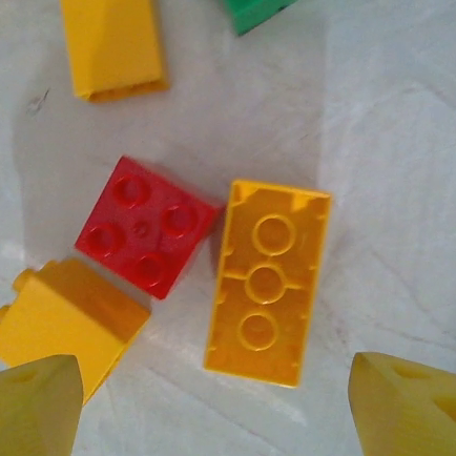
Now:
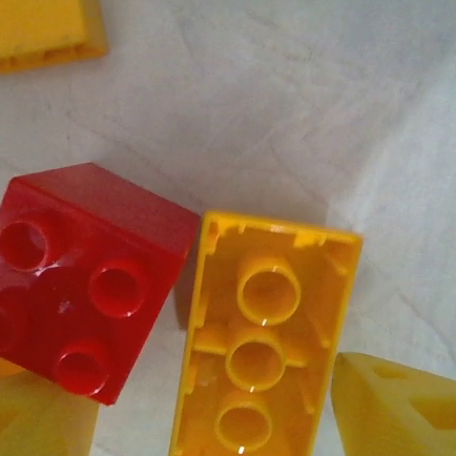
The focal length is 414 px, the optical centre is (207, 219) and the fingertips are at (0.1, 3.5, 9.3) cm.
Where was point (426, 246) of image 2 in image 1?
[388, 214]
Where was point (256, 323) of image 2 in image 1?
[265, 254]
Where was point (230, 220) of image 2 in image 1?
[246, 186]
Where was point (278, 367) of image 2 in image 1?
[281, 288]
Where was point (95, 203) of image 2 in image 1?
[164, 171]
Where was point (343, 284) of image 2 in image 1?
[321, 224]
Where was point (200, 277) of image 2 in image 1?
[225, 221]
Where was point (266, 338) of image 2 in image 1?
[272, 265]
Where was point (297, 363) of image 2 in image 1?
[294, 286]
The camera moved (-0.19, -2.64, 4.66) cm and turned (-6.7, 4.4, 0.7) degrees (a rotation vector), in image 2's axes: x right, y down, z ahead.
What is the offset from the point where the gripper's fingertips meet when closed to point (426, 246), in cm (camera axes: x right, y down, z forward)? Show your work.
Same point in image 1: (388, 214)
Lens distortion: small
Corrected for the turn = (388, 214) rotated by (6.7, -4.4, -0.7) degrees = (352, 164)
Disparity in y = 164 - 246 = -82 px
Pixels from centre = 164 - 219 = -55 px
Depth = (focal length * move down - pixels from centre * move ahead) / disparity = (414 * (-2.64) - (-55) * 4.66) / (-82) = (-1092.96 - (-256.3)) / (-82) = -836.66 / (-82) = 10.2 cm
Right of the camera = (x - centre x) * depth / focal length = (426 - 207) * 10.2 / 414 = 5.4 cm
Down from the camera = (y - centre y) * depth / focal length = (246 - 219) * 10.2 / 414 = 0.7 cm
Offset = (right, down, depth) - fingertips = (5.4, 0.7, 10.2) - (0.1, 3.5, 9.3) = (5.3, -2.8, 0.9) cm
Between the fingers? no
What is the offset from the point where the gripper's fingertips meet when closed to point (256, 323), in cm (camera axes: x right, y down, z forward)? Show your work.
Same point in image 1: (265, 254)
Lens distortion: small
Corrected for the turn = (265, 254) rotated by (6.7, -4.4, -0.7) degrees = (233, 205)
Disparity in y = 205 - 323 = -118 px
Pixels from centre = 205 - 219 = -14 px
Depth = (focal length * move down - pixels from centre * move ahead) / disparity = (414 * (-2.64) - (-14) * 4.66) / (-118) = (-1092.96 - (-65.24)) / (-118) = -1027.72 / (-118) = 8.7 cm
Right of the camera = (x - centre x) * depth / focal length = (256 - 207) * 8.7 / 414 = 1.0 cm
Down from the camera = (y - centre y) * depth / focal length = (323 - 219) * 8.7 / 414 = 2.2 cm
Offset = (right, down, depth) - fingertips = (1.0, 2.2, 8.7) - (0.1, 3.5, 9.3) = (0.9, -1.3, -0.6) cm
Between the fingers? maybe
